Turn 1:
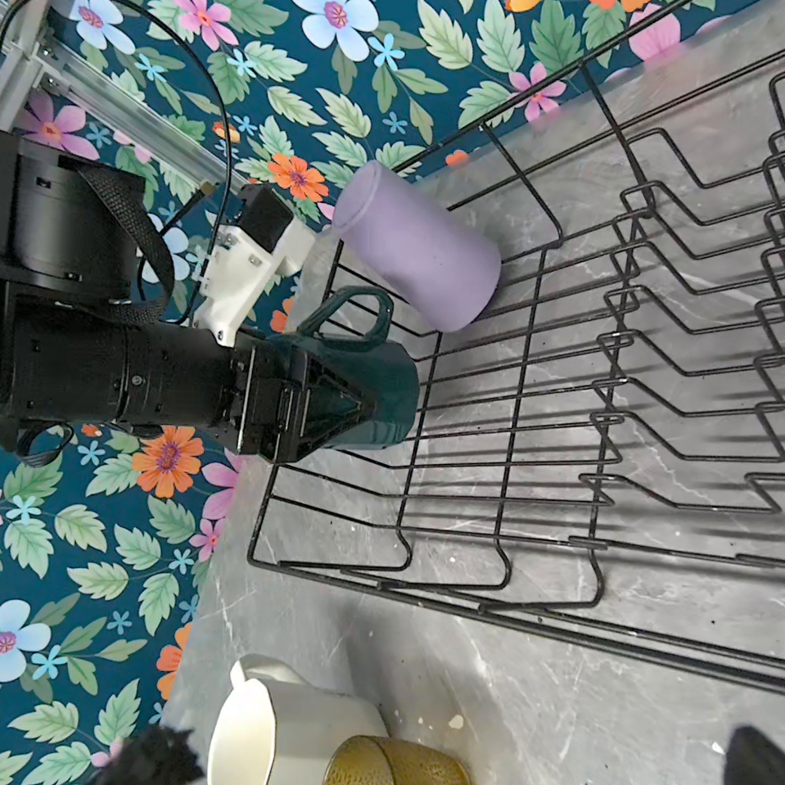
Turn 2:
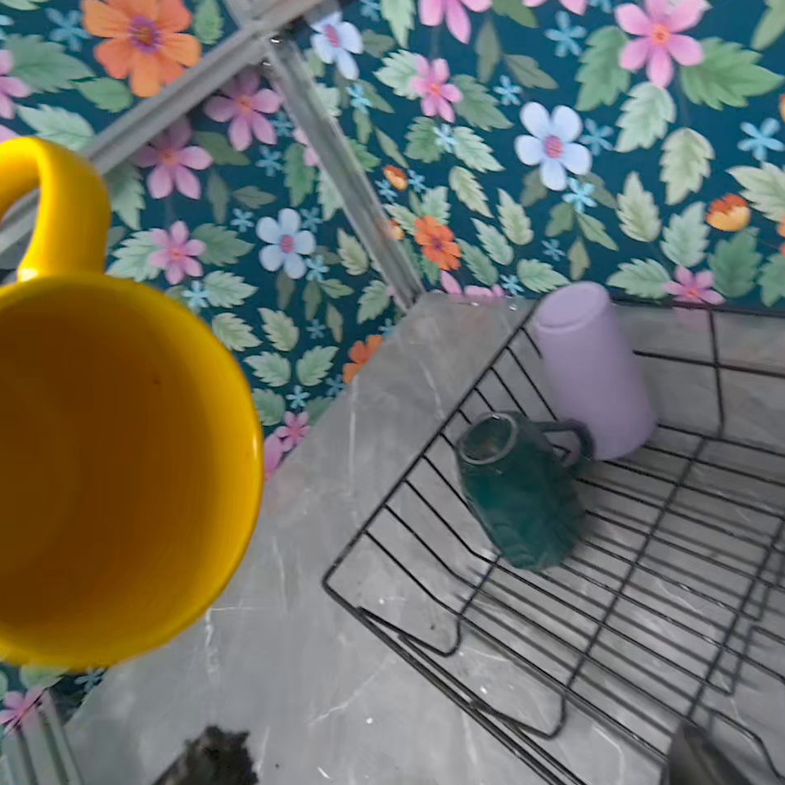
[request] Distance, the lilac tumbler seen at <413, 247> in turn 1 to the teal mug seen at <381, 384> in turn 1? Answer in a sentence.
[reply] Measured point to point, the lilac tumbler seen at <413, 247> in turn 1 and the teal mug seen at <381, 384> in turn 1 are 11.0 cm apart.
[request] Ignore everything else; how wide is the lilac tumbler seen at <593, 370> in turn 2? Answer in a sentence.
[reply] From the image, the width of the lilac tumbler seen at <593, 370> in turn 2 is estimated at 6.9 cm.
